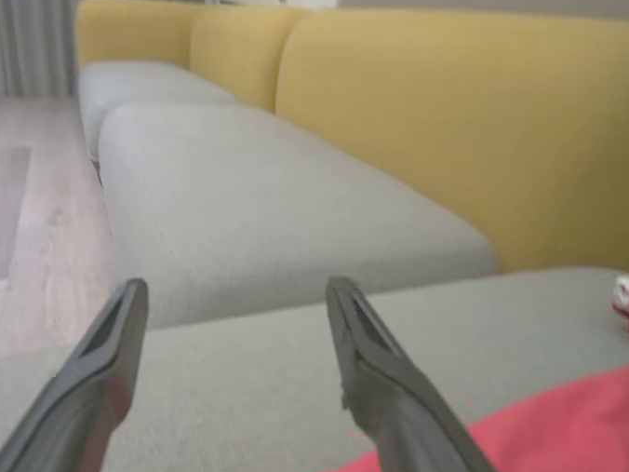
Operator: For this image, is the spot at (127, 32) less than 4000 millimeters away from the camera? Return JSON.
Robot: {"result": true}
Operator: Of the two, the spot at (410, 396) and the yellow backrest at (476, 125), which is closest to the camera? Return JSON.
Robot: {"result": "spot at (410, 396)"}
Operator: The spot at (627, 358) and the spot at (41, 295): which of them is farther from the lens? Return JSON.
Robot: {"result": "spot at (41, 295)"}
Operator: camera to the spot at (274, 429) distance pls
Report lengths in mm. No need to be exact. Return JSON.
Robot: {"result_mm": 298}
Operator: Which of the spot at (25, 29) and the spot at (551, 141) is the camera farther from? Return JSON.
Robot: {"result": "spot at (25, 29)"}
